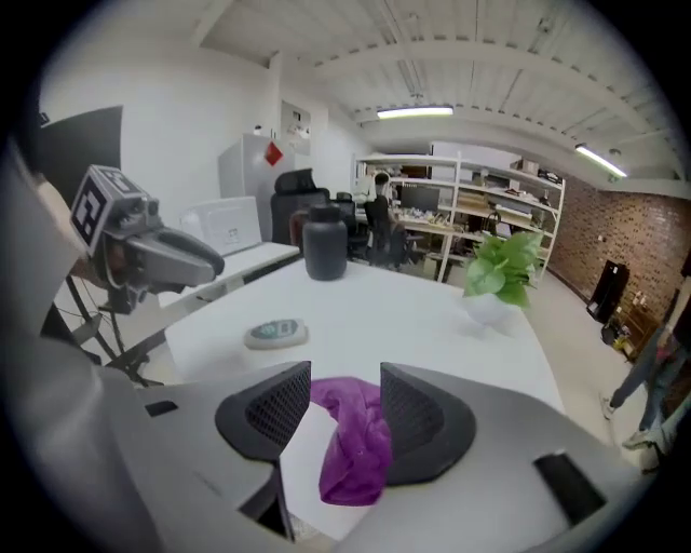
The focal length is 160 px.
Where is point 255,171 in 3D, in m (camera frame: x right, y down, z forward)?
(-0.680, -0.812, 0.996)

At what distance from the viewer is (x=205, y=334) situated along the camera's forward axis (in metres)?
0.279

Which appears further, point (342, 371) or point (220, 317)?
point (220, 317)

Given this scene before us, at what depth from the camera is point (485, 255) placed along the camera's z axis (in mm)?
303

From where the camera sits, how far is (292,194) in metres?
1.097

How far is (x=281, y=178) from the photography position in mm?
1048

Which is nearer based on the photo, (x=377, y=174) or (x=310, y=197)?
(x=310, y=197)

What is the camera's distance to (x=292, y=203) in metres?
1.102

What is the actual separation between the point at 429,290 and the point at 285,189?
1.170 metres

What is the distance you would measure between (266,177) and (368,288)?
4.098 ft

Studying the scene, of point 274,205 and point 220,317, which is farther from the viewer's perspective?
point 274,205

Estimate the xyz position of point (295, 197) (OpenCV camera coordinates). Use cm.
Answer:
(-37.1, -60.1, 108.4)

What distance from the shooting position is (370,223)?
5.777 ft

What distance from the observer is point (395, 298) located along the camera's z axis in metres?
0.416

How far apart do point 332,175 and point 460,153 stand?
6.973 feet

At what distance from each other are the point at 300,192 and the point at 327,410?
123.9cm

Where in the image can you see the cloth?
(361, 442)

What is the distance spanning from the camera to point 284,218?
3.749 ft
